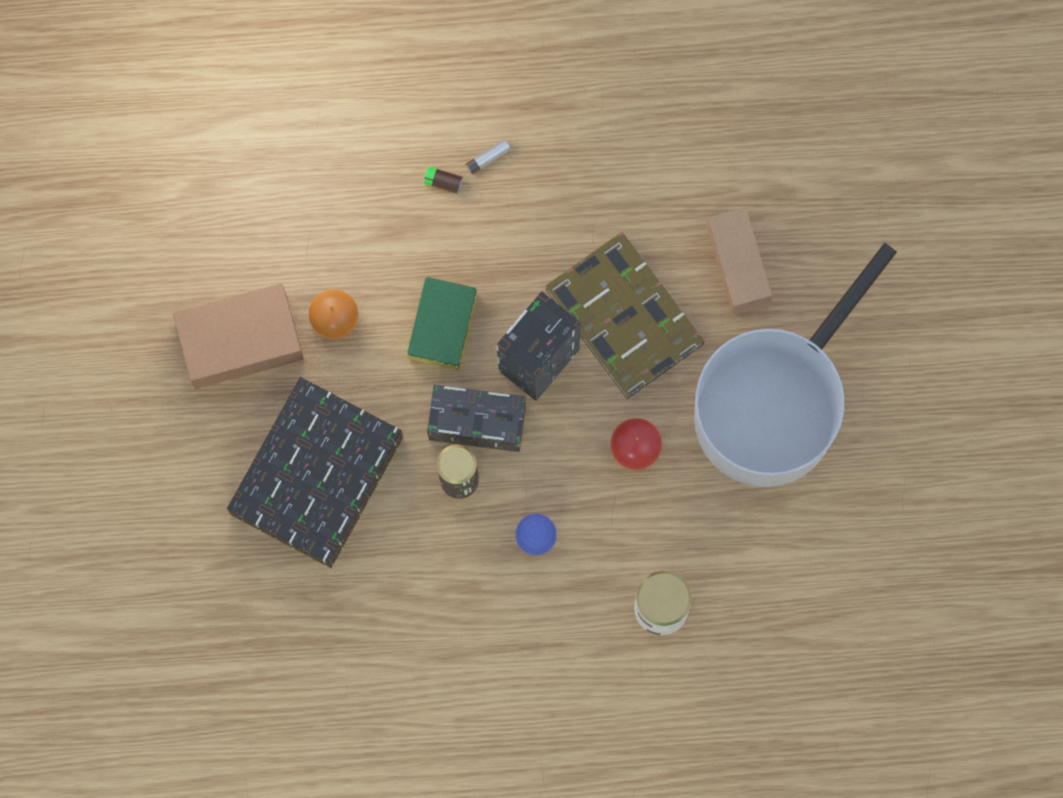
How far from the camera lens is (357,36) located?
4541mm

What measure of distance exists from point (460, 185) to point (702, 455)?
50.5 centimetres

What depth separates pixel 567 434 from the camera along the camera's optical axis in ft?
14.536

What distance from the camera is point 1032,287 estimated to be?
446.4 centimetres

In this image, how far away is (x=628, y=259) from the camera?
4.454m

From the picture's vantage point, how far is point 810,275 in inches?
176.00

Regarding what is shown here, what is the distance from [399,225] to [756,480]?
0.615 meters

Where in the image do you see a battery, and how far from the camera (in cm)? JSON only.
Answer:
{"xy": [443, 180], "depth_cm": 447.4}

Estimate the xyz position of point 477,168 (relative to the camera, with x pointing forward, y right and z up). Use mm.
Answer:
(4487, -76, 322)

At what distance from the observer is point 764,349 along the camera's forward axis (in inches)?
174.96

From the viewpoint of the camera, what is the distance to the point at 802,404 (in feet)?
14.539

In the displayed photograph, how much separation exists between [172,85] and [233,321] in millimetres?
371

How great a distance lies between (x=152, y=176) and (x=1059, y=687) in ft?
4.714

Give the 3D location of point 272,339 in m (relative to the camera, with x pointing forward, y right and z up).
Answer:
(4.398, -0.354, 0.082)

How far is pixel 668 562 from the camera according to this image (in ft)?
14.421
